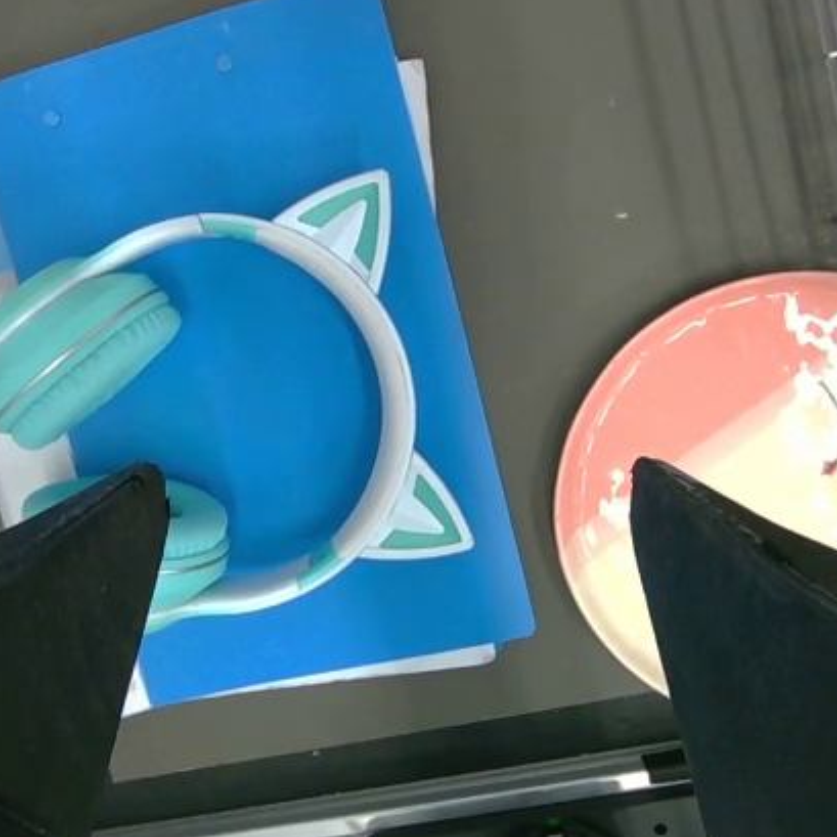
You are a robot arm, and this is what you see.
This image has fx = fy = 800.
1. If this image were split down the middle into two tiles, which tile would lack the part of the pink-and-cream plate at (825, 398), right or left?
left
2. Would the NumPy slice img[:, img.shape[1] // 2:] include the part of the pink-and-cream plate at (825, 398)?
yes
